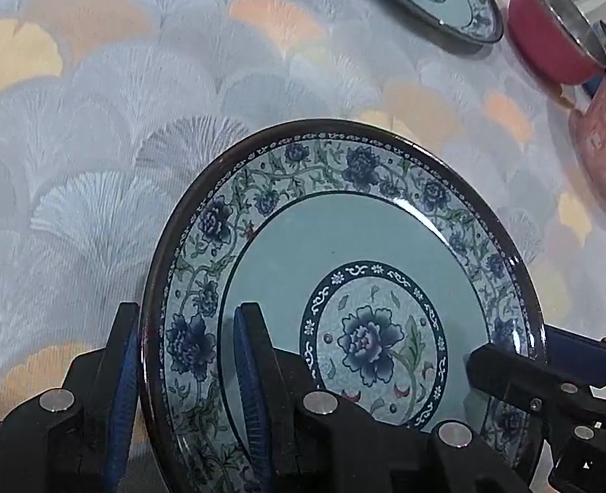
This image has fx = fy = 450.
greater camera distance (the surface at 435,29, the surface at 214,318): The surface at 435,29.
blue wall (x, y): Can't see any blue wall.
blue floral plate (x, y): 374,269
